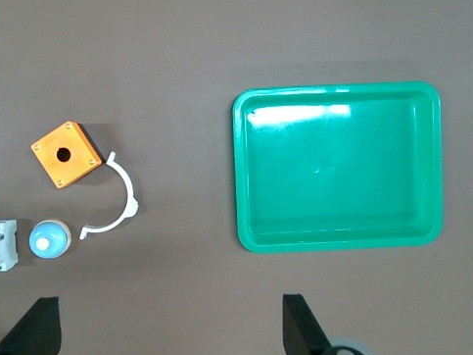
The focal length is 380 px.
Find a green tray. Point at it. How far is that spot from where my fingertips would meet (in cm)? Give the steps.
Where the fingertips would meet: pixel (171, 302), depth ≈ 16.4 cm
Green tray: pixel (338, 162), depth ≈ 63.2 cm
Ahead = object depth - fingertip depth = 63.2 - 16.4 = 46.8 cm
Right of the fingertips ≈ 24.8 cm
Down from the fingertips ≈ -6.3 cm
Distance = sqrt(ahead^2 + right^2 + down^2) = sqrt(46.8^2 + 24.8^2 + (-6.3)^2) = 53.3 cm
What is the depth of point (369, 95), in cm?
61.4
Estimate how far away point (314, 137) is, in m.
0.63
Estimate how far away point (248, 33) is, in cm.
62.3
